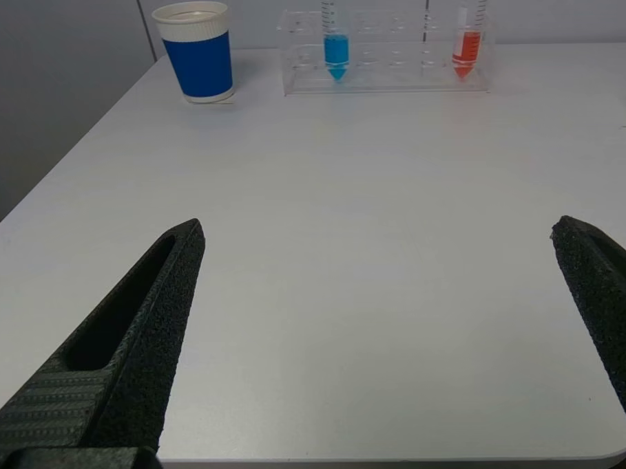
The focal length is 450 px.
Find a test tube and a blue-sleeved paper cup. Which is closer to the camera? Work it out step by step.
Test tube: pixel (471, 42), depth ≈ 50.0 cm
Blue-sleeved paper cup: pixel (192, 21), depth ≈ 43.9 cm
Compare the depths: 43.9 < 50.0
Closer to the camera: blue-sleeved paper cup
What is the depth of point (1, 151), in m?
0.868
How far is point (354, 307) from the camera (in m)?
0.274
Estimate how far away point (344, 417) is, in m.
0.220
